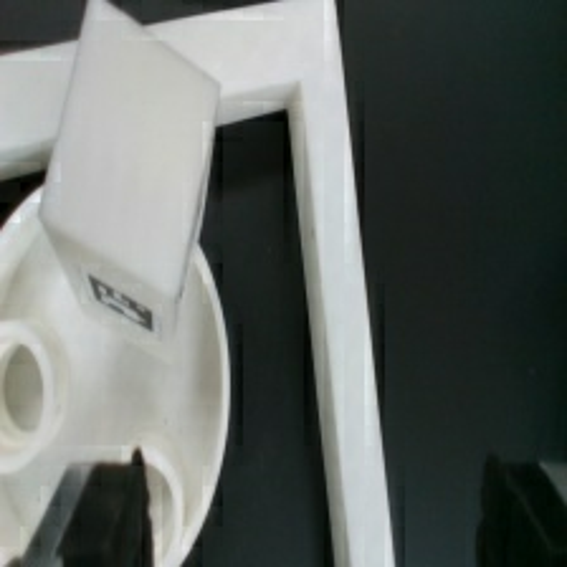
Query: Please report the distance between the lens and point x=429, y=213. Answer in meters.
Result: 0.221
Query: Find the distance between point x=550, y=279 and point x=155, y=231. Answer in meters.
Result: 0.230
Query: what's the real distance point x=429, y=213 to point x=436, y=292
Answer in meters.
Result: 0.025
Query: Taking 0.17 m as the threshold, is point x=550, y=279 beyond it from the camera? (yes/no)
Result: Yes
